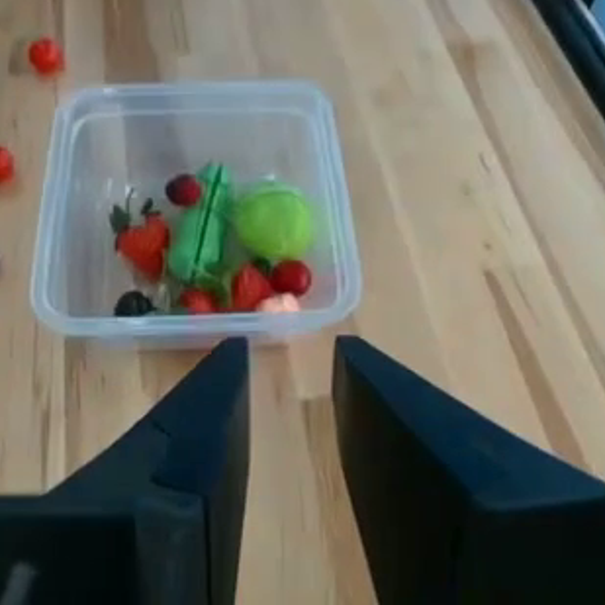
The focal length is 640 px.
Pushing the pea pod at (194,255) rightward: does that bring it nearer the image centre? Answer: yes
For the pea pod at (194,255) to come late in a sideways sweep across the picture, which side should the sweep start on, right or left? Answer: right
